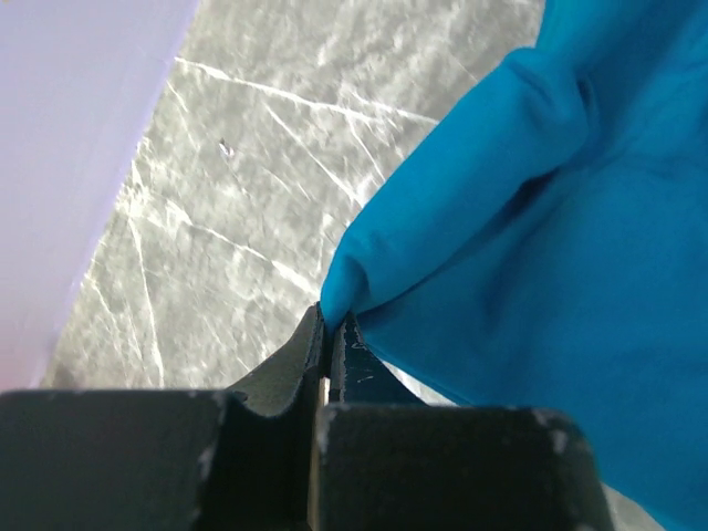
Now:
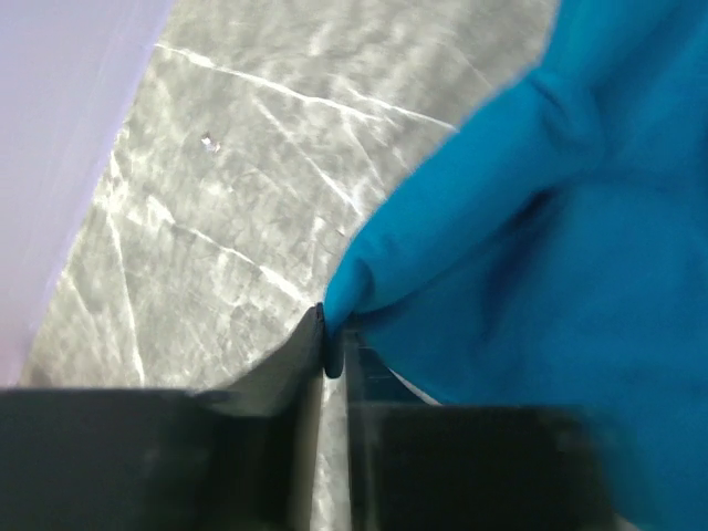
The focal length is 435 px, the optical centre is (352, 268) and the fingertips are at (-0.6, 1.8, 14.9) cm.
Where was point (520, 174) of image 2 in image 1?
[507, 162]
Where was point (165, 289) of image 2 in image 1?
[183, 286]
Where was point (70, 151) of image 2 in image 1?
[95, 159]
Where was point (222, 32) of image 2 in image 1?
[236, 47]
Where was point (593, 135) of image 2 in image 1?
[580, 118]
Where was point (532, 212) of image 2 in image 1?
[527, 203]
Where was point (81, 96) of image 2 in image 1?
[106, 108]
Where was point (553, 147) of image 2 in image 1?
[539, 134]
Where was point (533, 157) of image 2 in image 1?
[519, 147]
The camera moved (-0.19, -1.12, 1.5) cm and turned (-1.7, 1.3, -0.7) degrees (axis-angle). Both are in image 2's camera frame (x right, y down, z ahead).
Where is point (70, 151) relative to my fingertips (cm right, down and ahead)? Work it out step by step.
In image 1: (95, 159)
Lens distortion: small
Without the rotation = (95, 159) rotated by (1.7, -1.3, 0.7) degrees = (81, 140)
Parallax in x = 81 - 70 = 11 px
Pixels from centre = 81 - 352 = -271 px
Depth = (focal length · move right - pixels from centre · move ahead) / parallax = (435 · (-0.19) - (-271) · 1.5) / 11 = (-82.65 - (-406.5)) / 11 = 323.85 / 11 = 29.4 cm
Right of the camera ≈ -19.4 cm
Down from the camera ≈ -8.0 cm
Offset = (right, down, depth) - fingertips = (-19.4, -8.0, 29.4) - (-0.6, 1.8, 14.9) = (-18.8, -9.8, 14.5) cm
If I closed now, would that point be between the fingertips? no
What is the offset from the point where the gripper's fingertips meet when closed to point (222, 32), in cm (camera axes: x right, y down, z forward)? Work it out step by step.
In image 1: (236, 47)
Lens distortion: small
Without the rotation = (236, 47) rotated by (1.7, -1.3, 0.7) degrees = (226, 28)
Parallax in x = 226 - 222 = 4 px, too small to triangulate
Depth ≈ 26.6 cm
Right of the camera ≈ -8.0 cm
Down from the camera ≈ -14.6 cm
Offset = (right, down, depth) - fingertips = (-8.0, -14.6, 26.6) - (-0.6, 1.8, 14.9) = (-7.4, -16.4, 11.7) cm
If I closed now, would that point be between the fingertips? no
